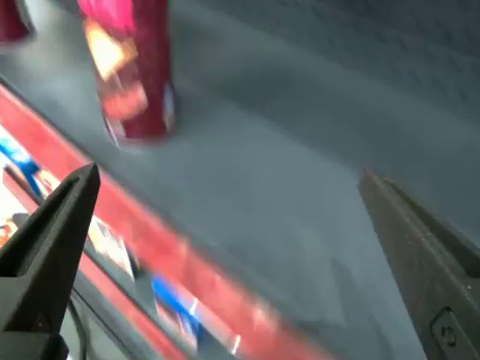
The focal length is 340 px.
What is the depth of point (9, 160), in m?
0.77
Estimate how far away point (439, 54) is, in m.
0.35
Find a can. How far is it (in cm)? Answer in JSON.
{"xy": [127, 34], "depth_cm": 22.6}
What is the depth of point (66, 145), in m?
0.32
